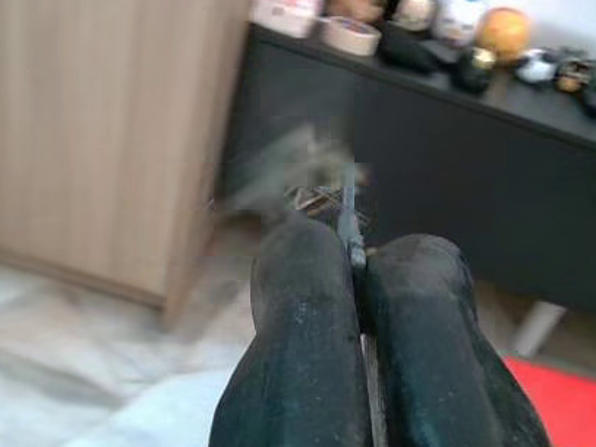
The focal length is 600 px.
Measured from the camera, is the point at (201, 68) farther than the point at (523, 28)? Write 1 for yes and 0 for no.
0

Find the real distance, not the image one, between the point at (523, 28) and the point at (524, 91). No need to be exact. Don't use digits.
eighteen centimetres

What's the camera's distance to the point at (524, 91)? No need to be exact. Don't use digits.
one hundred twelve centimetres

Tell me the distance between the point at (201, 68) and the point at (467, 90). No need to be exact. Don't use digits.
forty-five centimetres

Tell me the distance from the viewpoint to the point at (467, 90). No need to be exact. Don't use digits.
one hundred one centimetres

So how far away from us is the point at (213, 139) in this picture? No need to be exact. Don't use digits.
ninety-nine centimetres

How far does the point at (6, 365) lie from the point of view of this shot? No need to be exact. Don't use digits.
ninety-eight centimetres

